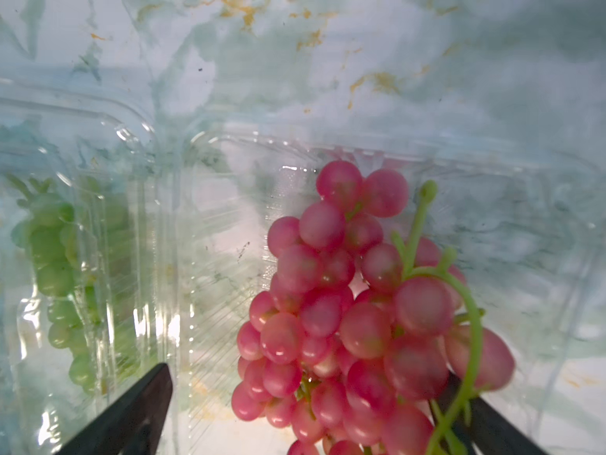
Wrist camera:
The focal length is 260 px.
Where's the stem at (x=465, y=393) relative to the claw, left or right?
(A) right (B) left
A
